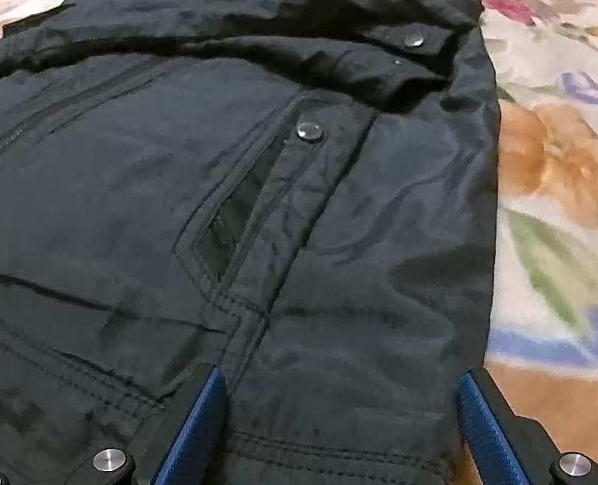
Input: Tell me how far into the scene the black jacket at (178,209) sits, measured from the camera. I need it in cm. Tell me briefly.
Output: The range from the camera to the black jacket at (178,209) is 17.5 centimeters.
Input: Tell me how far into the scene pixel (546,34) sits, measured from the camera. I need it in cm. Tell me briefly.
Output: The range from the camera to pixel (546,34) is 48.1 centimeters.
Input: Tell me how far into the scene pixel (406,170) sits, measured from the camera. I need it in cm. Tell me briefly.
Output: The range from the camera to pixel (406,170) is 22.0 centimeters.
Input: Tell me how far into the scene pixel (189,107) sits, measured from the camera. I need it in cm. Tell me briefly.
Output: The range from the camera to pixel (189,107) is 24.6 centimeters.
